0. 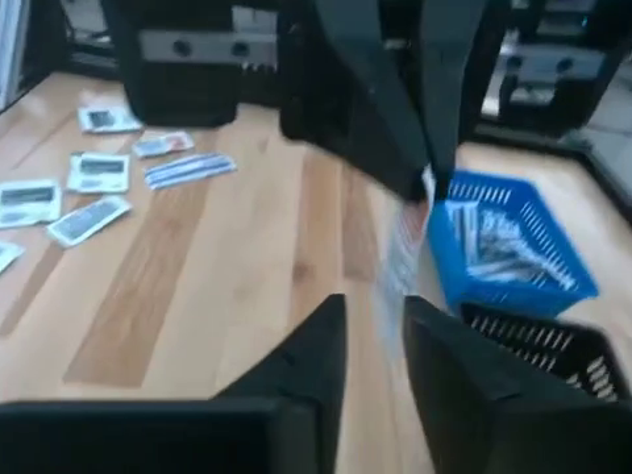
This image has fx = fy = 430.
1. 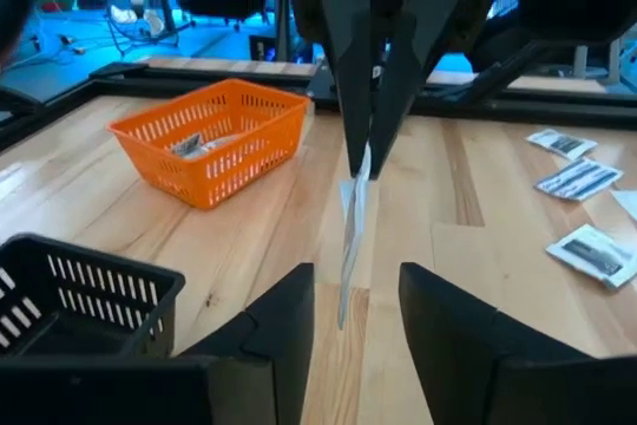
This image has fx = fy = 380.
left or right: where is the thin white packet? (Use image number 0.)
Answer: left
